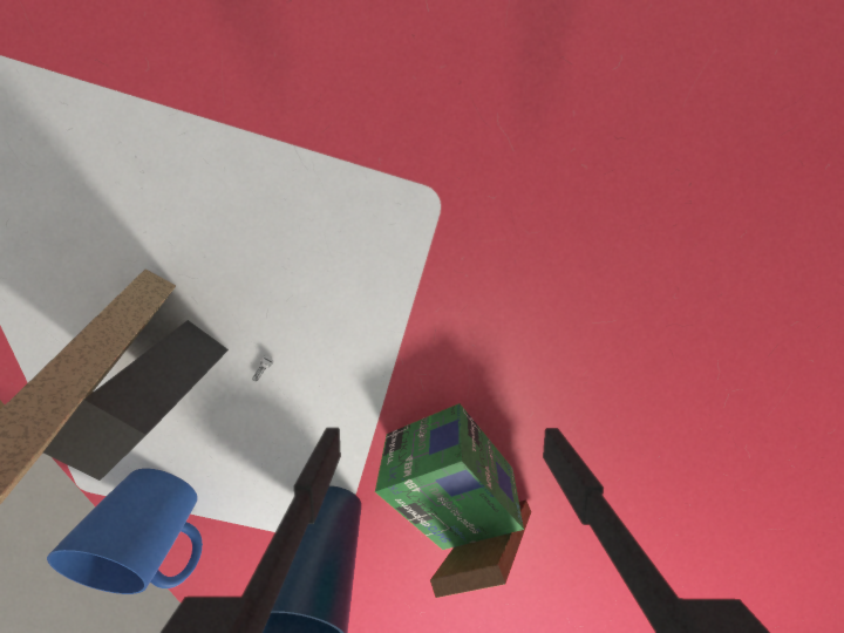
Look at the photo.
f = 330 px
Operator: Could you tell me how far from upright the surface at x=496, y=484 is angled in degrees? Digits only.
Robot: 0
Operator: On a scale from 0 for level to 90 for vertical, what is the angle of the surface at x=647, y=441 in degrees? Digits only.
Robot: 0
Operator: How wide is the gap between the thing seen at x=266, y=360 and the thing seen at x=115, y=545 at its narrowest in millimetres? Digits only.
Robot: 200
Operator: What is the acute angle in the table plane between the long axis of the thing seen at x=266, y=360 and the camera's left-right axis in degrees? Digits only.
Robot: 52
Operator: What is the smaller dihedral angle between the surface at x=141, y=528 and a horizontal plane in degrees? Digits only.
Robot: 87
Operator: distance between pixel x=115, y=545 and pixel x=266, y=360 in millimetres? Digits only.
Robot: 233
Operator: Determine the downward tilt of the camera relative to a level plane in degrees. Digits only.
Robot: 59
